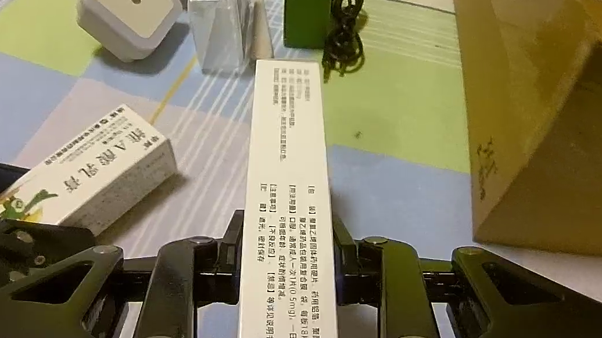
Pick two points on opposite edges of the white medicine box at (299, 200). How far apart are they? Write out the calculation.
Physical size ≈ 2.2 cm
Opposite edges: (245, 200), (330, 200)
Apparent size = 330 − 245 = 85 px
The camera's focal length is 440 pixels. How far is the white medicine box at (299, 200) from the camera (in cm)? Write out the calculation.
Depth = focal length × physical size ÷ apparent size = 440 × 2.2 ÷ 85 = 11.4 cm
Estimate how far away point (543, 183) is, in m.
0.160
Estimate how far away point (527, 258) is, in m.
0.195
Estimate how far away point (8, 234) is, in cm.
13.2
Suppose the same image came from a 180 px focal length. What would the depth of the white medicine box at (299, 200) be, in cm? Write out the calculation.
Depth = focal length × physical size ÷ apparent size = 180 × 2.2 ÷ 85 = 4.7 cm
